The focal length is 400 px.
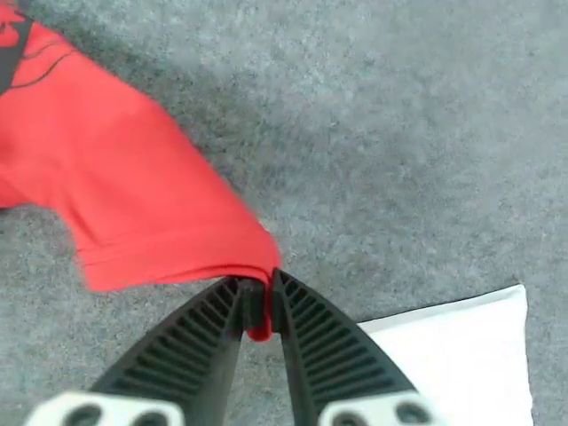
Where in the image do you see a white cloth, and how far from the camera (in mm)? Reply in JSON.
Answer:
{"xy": [452, 355], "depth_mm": 335}

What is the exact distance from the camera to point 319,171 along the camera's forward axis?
313 mm

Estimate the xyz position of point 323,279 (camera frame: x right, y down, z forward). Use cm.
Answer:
(2.4, 5.2, 31.5)

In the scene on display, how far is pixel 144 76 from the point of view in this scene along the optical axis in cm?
27.7

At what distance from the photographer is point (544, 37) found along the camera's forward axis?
370 mm

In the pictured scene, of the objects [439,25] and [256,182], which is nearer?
[256,182]

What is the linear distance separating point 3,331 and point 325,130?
0.260 m

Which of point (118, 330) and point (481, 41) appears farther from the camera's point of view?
point (481, 41)

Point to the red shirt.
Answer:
(133, 203)

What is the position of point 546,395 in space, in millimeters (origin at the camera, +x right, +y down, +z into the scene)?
(243, 174, 382)

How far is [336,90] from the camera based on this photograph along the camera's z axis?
1.038 feet

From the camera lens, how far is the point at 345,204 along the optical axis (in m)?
0.319

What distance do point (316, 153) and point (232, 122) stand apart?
0.068 meters

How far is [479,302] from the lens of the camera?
0.346 metres

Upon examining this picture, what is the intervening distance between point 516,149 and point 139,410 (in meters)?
0.383

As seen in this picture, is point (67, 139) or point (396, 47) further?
point (396, 47)

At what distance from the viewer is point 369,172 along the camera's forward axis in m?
0.325

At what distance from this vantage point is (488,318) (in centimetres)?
34.4

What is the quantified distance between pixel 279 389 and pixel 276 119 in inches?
8.12
